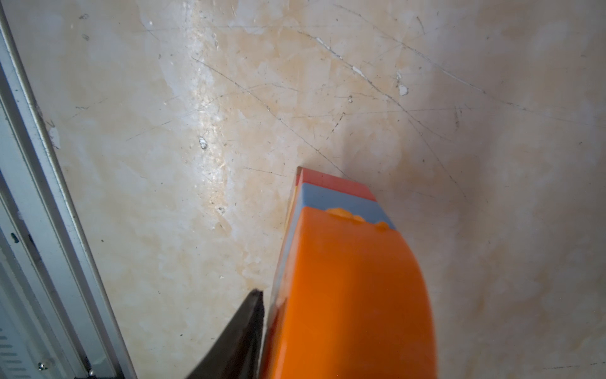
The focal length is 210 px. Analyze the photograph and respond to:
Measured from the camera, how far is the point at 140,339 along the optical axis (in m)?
0.22

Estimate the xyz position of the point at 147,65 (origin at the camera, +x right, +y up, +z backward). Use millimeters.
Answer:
(-102, 73, -138)

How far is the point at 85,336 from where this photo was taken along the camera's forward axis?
0.21 meters

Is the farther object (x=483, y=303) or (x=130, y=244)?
(x=483, y=303)

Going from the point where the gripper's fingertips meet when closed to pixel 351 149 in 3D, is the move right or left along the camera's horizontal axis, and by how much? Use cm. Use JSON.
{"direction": "right", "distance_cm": 3.4}

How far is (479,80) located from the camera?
144 mm

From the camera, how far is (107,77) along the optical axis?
13.9cm

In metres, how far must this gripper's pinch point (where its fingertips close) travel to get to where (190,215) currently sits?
0.12

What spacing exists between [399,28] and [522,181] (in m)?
0.15

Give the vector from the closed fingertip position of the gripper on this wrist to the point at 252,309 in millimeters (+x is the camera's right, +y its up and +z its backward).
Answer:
(-20, 7, 15)

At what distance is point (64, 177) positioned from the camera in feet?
0.53

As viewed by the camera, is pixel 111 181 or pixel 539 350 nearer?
pixel 111 181

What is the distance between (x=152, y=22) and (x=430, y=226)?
0.24 metres

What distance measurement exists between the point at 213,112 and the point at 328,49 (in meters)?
0.09

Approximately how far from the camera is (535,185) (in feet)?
0.56

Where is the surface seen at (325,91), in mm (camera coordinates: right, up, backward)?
(14, 60, -144)

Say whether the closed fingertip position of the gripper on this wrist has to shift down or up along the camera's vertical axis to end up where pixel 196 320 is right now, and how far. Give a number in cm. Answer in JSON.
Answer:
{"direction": "down", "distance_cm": 7.3}

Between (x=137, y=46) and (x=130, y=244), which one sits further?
(x=130, y=244)

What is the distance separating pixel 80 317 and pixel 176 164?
18.6cm

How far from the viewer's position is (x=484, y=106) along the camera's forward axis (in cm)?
15.0

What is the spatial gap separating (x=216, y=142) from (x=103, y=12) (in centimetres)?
9.4

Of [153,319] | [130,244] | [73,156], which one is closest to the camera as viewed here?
[73,156]

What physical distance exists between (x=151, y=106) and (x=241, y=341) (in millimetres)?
151

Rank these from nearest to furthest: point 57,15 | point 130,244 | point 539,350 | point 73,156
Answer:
point 57,15 < point 73,156 < point 130,244 < point 539,350

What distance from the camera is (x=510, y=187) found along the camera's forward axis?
17.1 cm

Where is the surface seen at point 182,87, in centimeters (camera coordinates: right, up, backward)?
(-8.2, 6.2, -14.2)

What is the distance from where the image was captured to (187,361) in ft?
0.75
